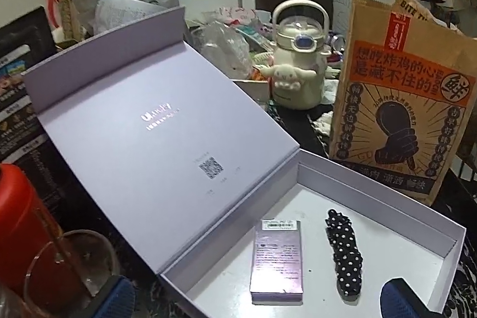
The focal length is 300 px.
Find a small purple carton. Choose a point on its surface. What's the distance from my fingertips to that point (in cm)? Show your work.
Where the fingertips would meet: pixel (254, 269), depth: about 13.1 cm
Small purple carton: pixel (277, 262), depth: about 29.6 cm
Forward = object depth - fingertip depth = 29.6 - 13.1 = 16.5 cm
Right of the fingertips: about 2.3 cm
Down from the fingertips: about 3.7 cm
Distance = sqrt(forward^2 + right^2 + down^2) = sqrt(16.5^2 + 2.3^2 + 3.7^2) = 17.1 cm
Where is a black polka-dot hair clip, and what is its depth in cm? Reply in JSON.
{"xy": [343, 256], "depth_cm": 29.0}
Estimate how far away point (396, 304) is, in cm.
9.3
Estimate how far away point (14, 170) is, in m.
0.21
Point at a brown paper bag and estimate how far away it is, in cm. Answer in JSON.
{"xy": [406, 105], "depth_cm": 28.2}
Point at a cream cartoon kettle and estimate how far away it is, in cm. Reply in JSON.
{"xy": [300, 56], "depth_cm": 44.7}
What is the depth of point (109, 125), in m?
0.28
